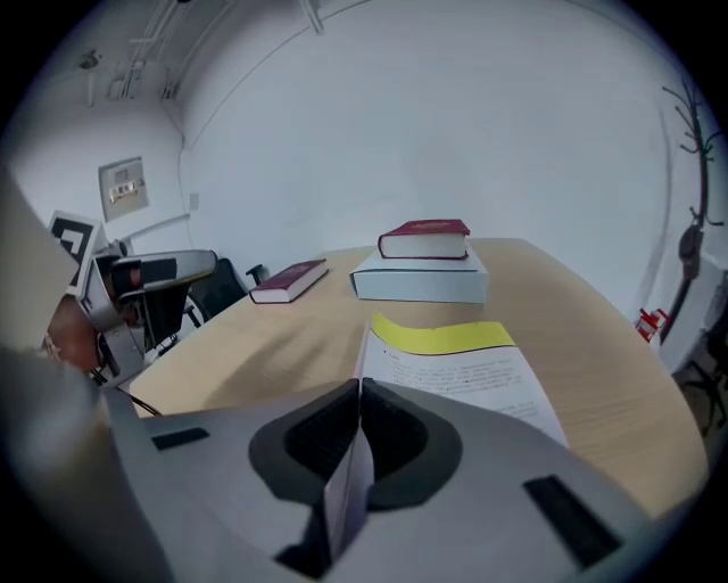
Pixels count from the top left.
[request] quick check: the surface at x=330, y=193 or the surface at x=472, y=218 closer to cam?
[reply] surface at x=472, y=218
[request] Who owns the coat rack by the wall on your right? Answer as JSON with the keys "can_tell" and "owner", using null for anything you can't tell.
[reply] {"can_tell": false, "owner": null}
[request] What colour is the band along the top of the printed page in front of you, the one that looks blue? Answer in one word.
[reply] Yellow
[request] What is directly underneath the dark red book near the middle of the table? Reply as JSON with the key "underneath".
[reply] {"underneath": "a pale blue-white box-like object"}
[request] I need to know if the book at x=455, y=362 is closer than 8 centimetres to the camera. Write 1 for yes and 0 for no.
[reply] 0
